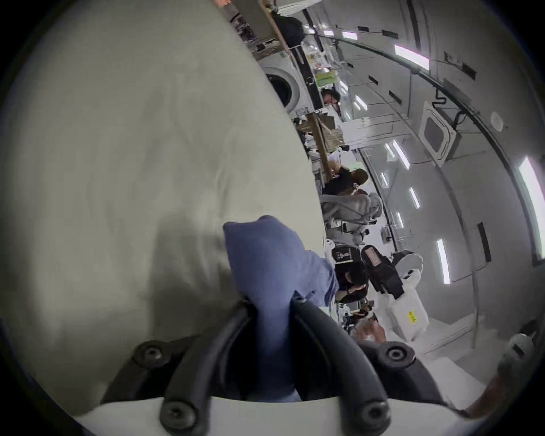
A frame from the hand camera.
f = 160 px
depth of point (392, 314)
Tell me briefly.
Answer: In this image, the depth of point (392, 314) is roughly 208 millimeters.
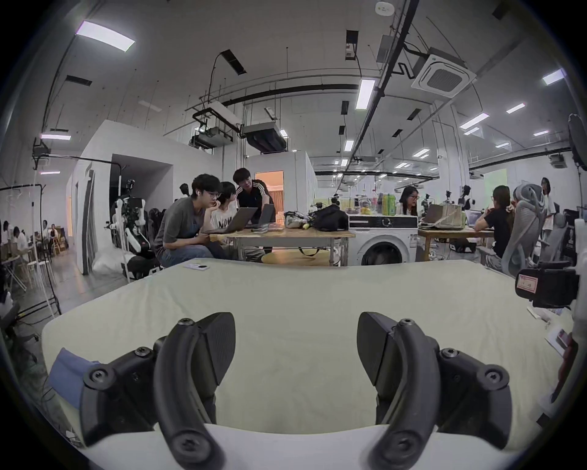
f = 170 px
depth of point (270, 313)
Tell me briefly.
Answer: In this image, the depth of point (270, 313) is roughly 491 millimeters.
